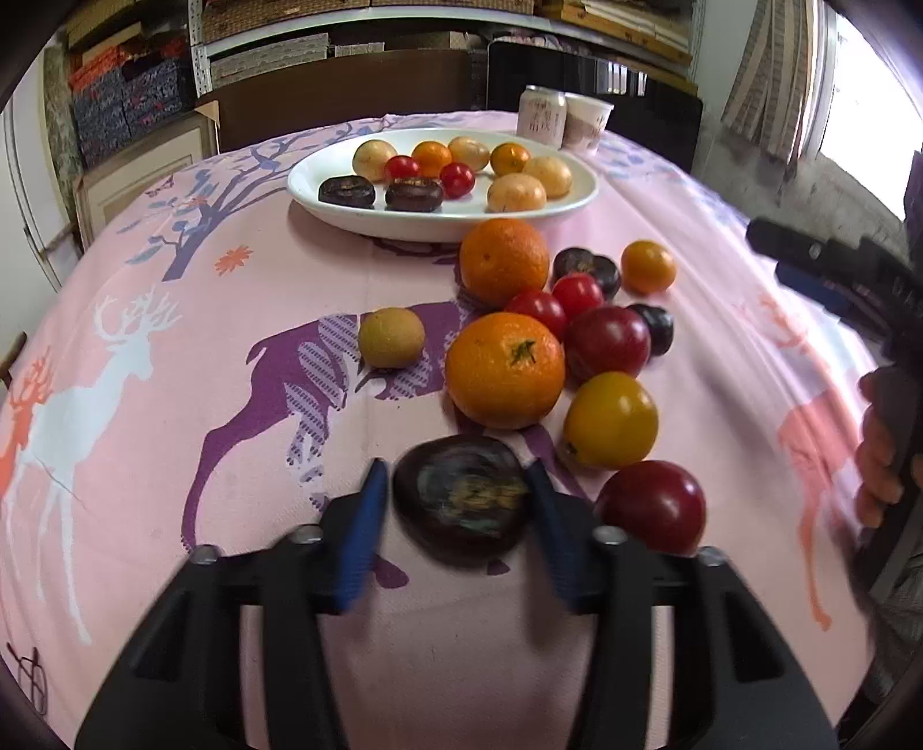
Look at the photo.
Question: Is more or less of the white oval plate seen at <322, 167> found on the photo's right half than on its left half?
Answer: Less

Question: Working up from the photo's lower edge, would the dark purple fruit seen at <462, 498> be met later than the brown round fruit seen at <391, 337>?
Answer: No

